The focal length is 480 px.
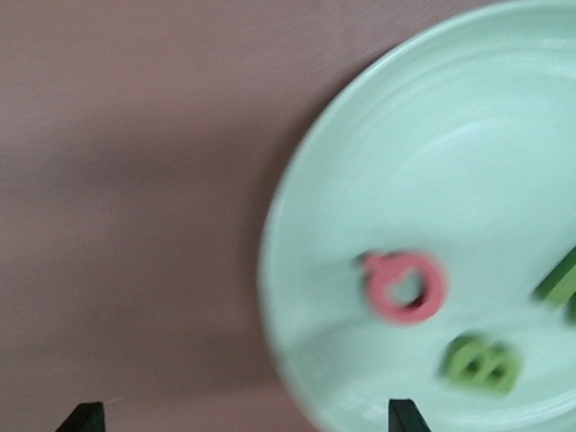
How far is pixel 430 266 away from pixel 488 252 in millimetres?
26

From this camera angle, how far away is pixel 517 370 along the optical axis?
0.21 metres

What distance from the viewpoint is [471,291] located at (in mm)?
207

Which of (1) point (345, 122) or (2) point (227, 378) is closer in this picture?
(1) point (345, 122)

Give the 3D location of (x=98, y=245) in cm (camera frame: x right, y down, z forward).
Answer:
(-8.3, 1.3, 20.9)

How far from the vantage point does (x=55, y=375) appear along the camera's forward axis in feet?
0.73

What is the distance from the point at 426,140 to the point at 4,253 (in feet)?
0.62

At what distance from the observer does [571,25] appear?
0.556 ft

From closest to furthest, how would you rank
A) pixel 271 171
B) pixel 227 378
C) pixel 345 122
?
pixel 345 122, pixel 271 171, pixel 227 378

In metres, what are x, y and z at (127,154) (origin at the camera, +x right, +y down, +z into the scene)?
(-0.067, -0.026, 0.199)

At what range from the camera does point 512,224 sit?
20.0 cm

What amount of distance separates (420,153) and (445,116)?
0.055ft

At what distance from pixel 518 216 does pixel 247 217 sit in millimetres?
112

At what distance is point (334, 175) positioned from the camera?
0.19 meters

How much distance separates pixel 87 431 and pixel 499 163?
17.5cm

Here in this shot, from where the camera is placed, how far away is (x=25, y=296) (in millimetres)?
215

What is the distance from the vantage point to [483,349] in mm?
211

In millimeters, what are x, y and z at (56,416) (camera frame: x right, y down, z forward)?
(-114, 99, 229)

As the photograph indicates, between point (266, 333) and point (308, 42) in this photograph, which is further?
point (266, 333)

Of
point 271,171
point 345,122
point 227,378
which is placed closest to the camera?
point 345,122

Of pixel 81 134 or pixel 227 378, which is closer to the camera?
pixel 81 134

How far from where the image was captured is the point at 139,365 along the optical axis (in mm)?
222
